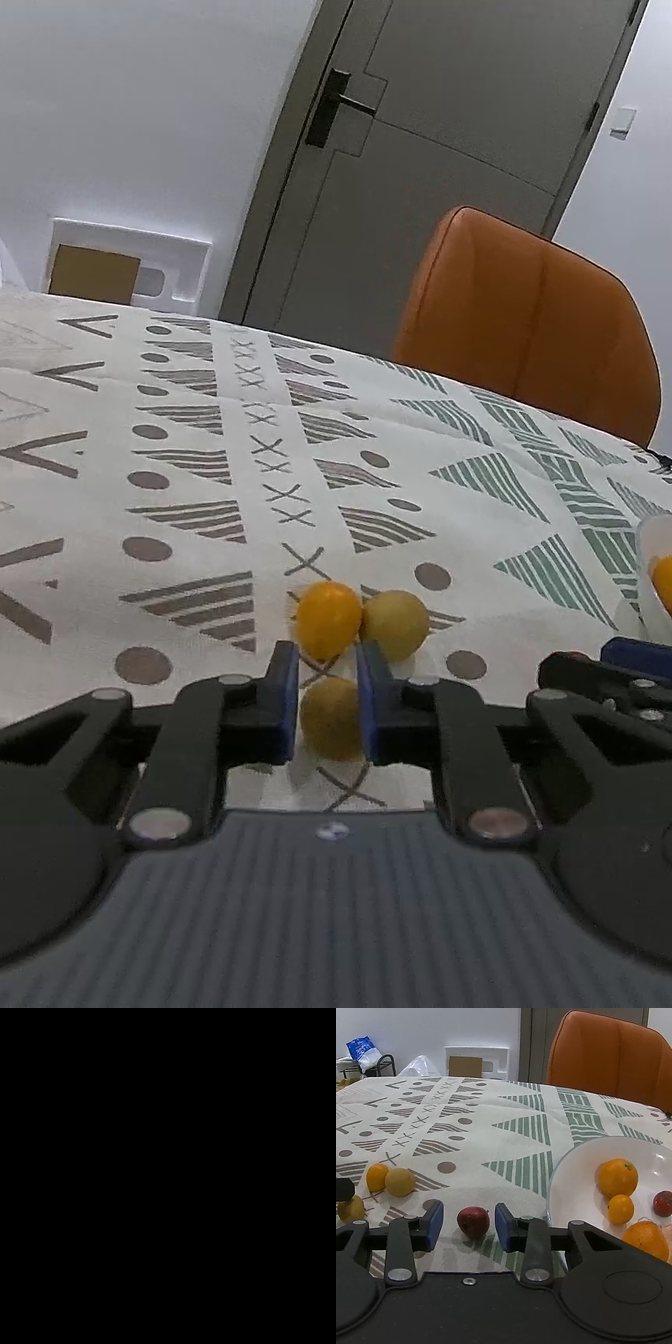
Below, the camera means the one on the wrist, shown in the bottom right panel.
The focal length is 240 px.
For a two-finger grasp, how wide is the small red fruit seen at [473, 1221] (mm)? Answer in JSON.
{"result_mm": 24}

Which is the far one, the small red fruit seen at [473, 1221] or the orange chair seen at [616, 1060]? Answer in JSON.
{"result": "orange chair"}

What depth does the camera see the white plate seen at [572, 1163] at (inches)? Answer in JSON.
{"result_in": 7.4}

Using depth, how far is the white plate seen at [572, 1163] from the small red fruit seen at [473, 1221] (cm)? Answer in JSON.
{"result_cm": 9.7}

